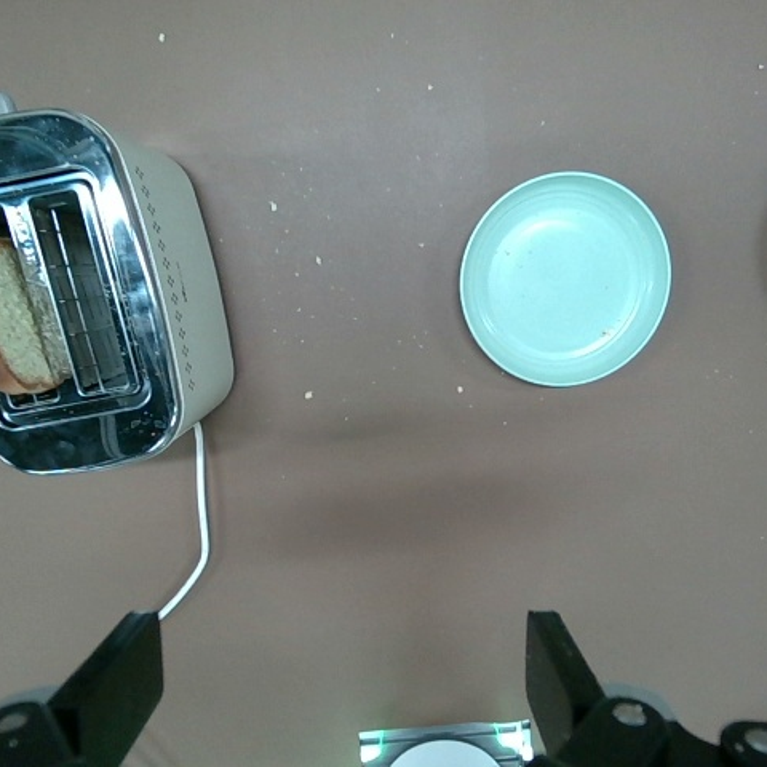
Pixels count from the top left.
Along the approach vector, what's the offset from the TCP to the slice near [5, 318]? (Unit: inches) 10
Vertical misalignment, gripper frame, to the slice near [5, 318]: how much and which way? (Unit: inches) up 3
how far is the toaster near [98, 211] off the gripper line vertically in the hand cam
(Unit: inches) up 6
